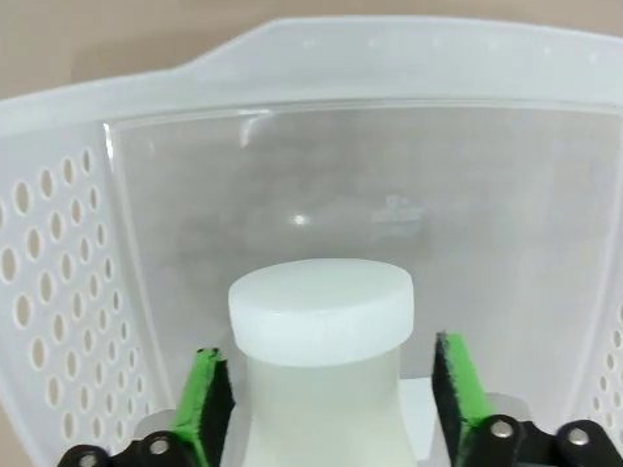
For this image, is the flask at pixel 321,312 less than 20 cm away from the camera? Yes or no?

Yes.

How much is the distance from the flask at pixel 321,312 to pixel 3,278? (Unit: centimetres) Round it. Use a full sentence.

The estimated distance from pixel 3,278 to the flask at pixel 321,312 is 8 cm.

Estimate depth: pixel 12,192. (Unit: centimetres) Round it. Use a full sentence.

Measured from the camera, pixel 12,192 is 9 cm away.

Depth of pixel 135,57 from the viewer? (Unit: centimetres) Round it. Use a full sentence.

Looking through the camera, pixel 135,57 is about 13 cm away.

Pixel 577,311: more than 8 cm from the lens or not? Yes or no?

Yes.

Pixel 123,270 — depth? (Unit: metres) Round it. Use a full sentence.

Pixel 123,270 is at a depth of 0.16 m.

